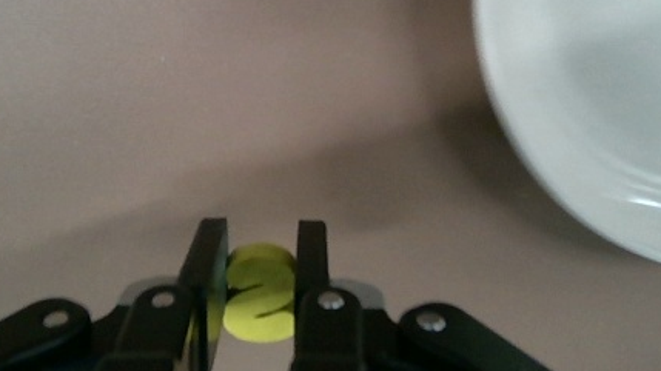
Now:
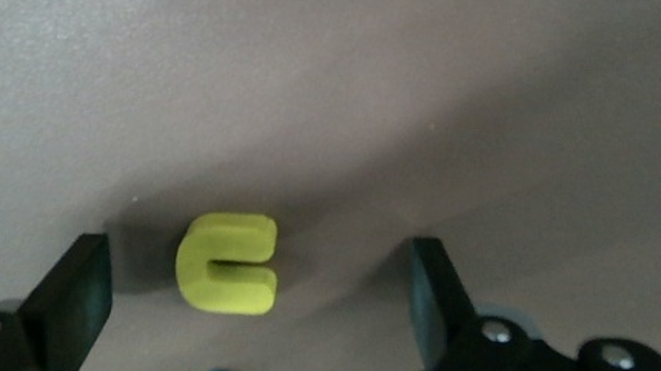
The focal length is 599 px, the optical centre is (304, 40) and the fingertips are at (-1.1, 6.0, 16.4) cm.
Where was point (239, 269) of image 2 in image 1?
out of view
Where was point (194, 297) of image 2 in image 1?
out of view
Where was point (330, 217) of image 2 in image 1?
[1, 189]
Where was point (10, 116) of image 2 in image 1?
out of view
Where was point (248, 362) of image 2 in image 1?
out of view
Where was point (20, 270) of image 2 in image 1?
out of view
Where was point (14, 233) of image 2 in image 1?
out of view
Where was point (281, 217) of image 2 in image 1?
out of view
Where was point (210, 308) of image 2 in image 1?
out of view
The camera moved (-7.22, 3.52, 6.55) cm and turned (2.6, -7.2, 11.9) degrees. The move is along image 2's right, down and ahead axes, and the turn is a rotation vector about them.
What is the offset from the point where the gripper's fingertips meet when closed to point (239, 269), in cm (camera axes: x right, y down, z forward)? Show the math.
Same point in image 1: out of view, so can't triangulate
Estimated depth ≈ 14.8 cm
Right of the camera = (x − centre x) × depth ÷ focal length = (239 − 304) × 14.8 ÷ 599 = -1.6 cm
Down from the camera = (y − centre y) × depth ÷ focal length = (269 − 40) × 14.8 ÷ 599 = 5.7 cm
Offset = (right, down, depth) − fingertips = (-1.6, 5.7, 14.8) − (-1.1, 6.0, 16.4) = (-0.5, -0.3, -1.6) cm
Would closing now pinch that exact spot? yes
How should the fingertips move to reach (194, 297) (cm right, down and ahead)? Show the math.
Same point in image 1: out of view, so can't triangulate
Estimated depth ≈ 14.5 cm
Right of the camera = (x − centre x) × depth ÷ focal length = (194 − 304) × 14.5 ÷ 599 = -2.7 cm
Down from the camera = (y − centre y) × depth ÷ focal length = (297 − 40) × 14.5 ÷ 599 = 6.2 cm
Offset = (right, down, depth) − fingertips = (-2.7, 6.2, 14.5) − (-1.1, 6.0, 16.4) = (-1.6, 0.2, -1.9) cm
Would closing now pinch that exact spot? yes
